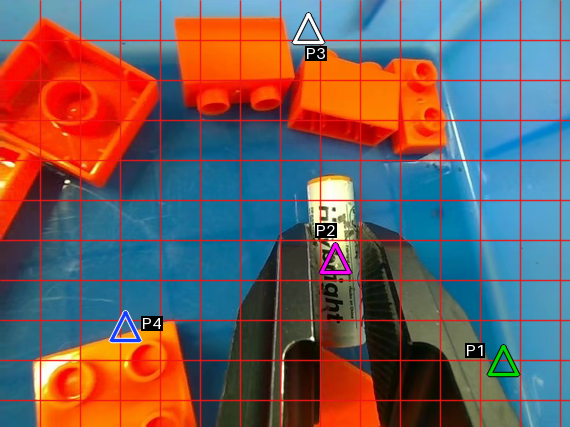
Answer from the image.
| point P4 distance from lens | 100 millimeters |
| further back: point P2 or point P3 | Point P3 |
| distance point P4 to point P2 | 63 millimeters |
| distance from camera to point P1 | 130 millimeters |
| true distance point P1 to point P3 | 142 millimeters |
